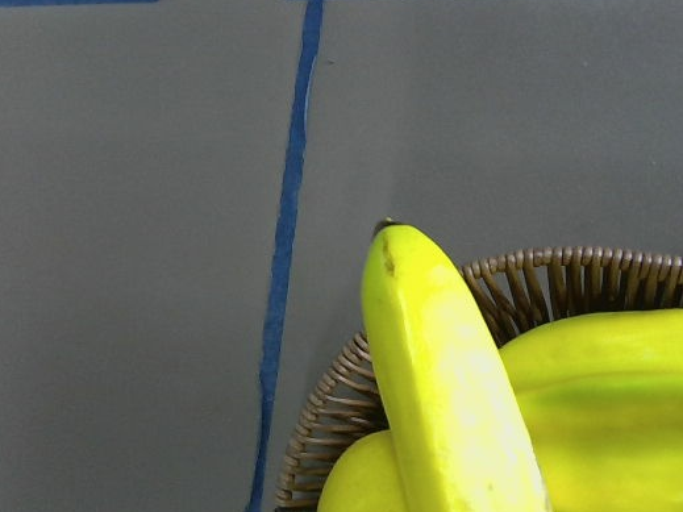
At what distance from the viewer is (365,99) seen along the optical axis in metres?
0.290

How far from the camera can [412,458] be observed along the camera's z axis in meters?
0.175

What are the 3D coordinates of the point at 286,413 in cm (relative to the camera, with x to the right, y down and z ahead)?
(-2.6, 7.5, 29.2)

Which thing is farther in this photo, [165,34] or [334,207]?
[165,34]

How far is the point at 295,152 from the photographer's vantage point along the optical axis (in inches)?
11.78

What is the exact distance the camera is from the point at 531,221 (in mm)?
262

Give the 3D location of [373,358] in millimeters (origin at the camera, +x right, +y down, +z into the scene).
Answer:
(10, 33, 196)

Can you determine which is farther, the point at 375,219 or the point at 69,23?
the point at 69,23

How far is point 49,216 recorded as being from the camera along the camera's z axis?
343 millimetres

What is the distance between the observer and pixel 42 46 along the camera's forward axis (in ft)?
1.156

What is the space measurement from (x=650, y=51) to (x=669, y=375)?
14.8cm

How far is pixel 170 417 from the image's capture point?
0.312 m

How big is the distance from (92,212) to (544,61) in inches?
9.55

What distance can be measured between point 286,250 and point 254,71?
0.093 meters

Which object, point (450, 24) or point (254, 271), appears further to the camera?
point (254, 271)

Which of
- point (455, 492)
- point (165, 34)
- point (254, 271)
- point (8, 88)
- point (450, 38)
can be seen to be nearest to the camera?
point (455, 492)

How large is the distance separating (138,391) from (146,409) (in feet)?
0.034

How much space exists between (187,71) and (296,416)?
0.607ft

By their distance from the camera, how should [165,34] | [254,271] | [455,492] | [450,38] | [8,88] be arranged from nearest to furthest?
[455,492], [450,38], [254,271], [165,34], [8,88]

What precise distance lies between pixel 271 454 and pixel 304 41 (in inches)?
7.95

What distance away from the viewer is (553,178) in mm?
261

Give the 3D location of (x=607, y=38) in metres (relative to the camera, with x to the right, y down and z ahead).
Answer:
(0.116, -0.094, 0.257)

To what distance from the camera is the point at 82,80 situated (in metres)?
0.342
